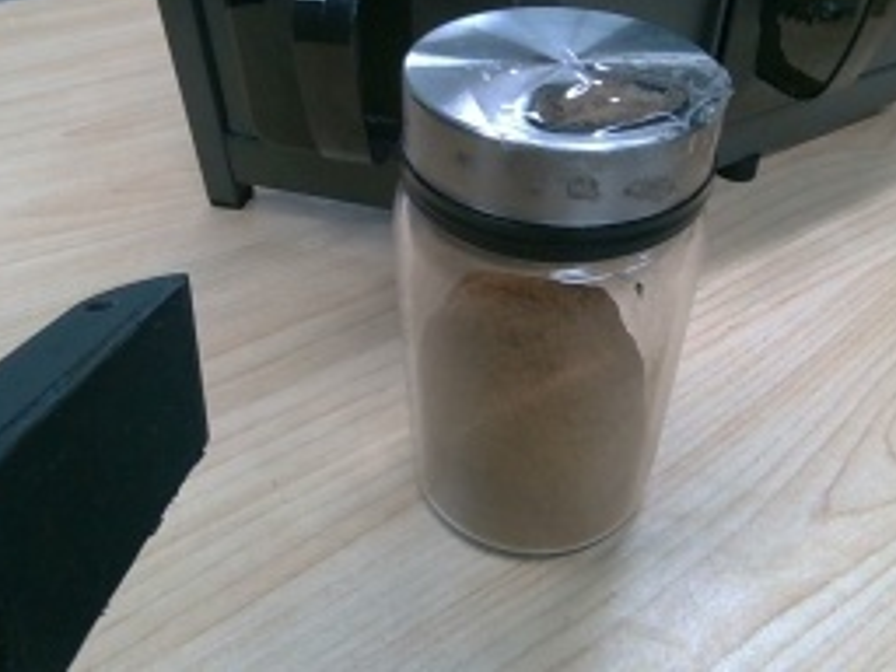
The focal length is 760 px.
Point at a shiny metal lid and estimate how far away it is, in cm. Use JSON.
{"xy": [565, 103], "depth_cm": 11.8}
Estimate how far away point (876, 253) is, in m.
0.263
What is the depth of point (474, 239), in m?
0.123
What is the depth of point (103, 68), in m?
0.371
